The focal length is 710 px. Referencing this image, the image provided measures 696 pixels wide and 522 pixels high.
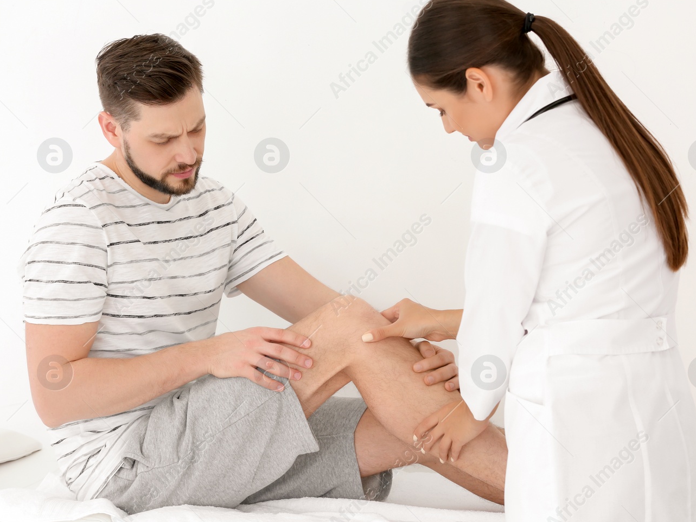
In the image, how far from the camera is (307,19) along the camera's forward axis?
223 centimetres

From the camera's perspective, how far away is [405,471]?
1.79 m

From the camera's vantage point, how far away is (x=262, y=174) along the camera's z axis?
2.31 metres

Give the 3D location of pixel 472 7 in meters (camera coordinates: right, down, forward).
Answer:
(0.21, -0.42, 1.17)

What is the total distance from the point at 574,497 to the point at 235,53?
1726 millimetres

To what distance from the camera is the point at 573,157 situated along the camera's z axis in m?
1.08

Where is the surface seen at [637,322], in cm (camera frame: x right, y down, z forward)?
(46, 10, 110)

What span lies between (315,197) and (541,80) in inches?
47.6

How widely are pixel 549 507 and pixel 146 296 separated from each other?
949mm

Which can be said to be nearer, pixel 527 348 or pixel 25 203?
pixel 527 348

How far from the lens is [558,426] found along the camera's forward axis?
106 centimetres

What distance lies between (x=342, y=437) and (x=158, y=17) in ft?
4.91

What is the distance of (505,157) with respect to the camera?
1098 millimetres

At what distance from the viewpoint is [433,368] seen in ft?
4.68

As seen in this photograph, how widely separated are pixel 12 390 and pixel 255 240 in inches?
48.9

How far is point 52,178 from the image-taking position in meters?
2.42

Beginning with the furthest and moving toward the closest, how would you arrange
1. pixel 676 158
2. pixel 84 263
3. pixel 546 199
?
pixel 676 158
pixel 84 263
pixel 546 199

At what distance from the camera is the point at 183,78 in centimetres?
155

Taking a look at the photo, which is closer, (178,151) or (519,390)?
(519,390)

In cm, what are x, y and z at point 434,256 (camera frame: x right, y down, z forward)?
(28, -1, 229)

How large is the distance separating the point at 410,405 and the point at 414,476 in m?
0.45

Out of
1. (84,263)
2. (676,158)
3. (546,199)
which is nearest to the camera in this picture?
(546,199)
